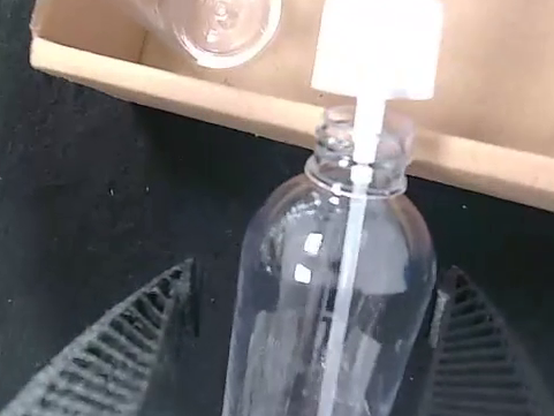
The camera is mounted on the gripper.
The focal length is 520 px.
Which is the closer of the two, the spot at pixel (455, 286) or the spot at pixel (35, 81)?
The spot at pixel (455, 286)
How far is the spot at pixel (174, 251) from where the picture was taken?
Around 7.1 in
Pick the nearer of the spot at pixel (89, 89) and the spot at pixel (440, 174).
The spot at pixel (440, 174)
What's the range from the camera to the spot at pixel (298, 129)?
Around 4.6 in
